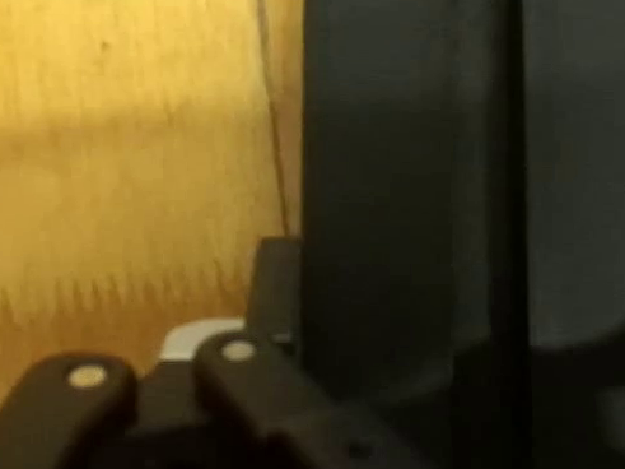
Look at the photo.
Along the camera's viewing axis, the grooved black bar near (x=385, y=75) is 0.156 metres out.
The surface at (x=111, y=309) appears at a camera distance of 0.170 metres.
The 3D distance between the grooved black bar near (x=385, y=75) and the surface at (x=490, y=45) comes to 0.022 metres.
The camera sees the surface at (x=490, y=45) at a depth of 0.163 metres.
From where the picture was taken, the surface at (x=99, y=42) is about 0.173 metres away.
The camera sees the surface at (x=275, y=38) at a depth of 0.174 metres.
